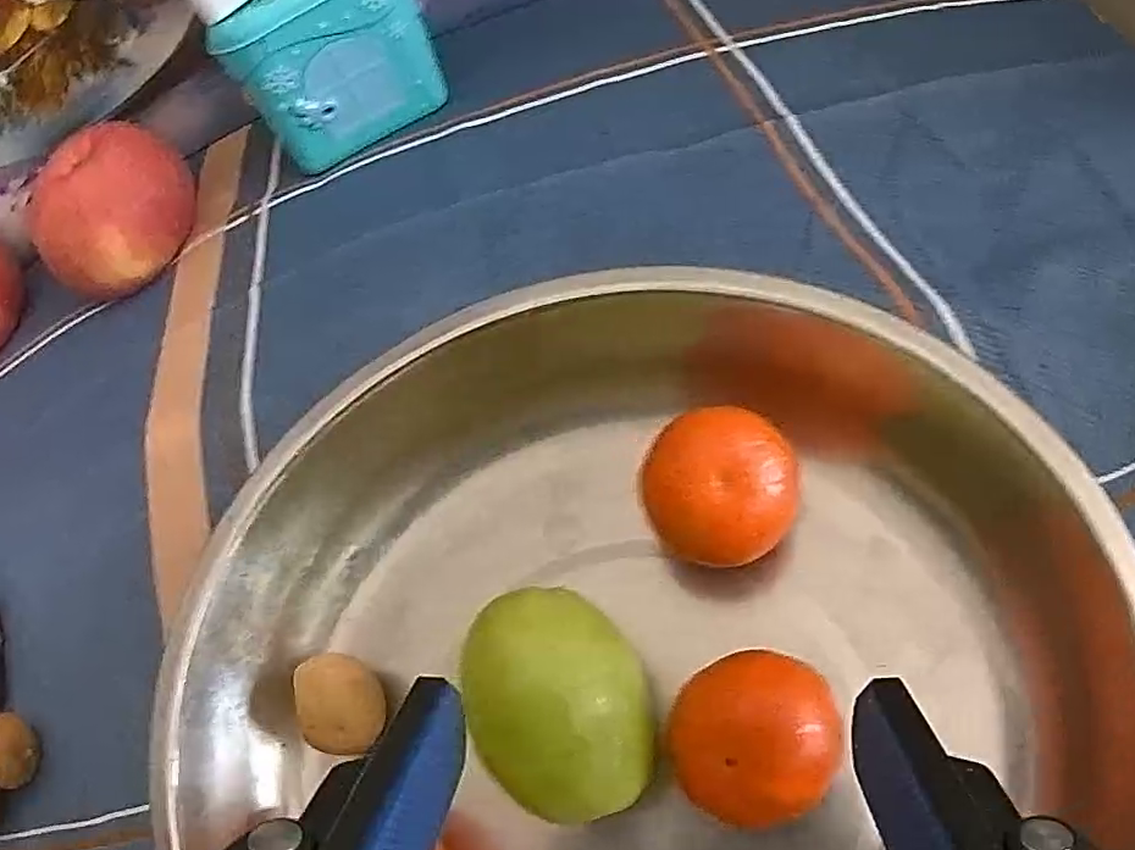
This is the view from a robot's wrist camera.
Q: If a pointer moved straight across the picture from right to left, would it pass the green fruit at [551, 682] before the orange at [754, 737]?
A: no
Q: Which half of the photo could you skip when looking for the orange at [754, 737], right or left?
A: left
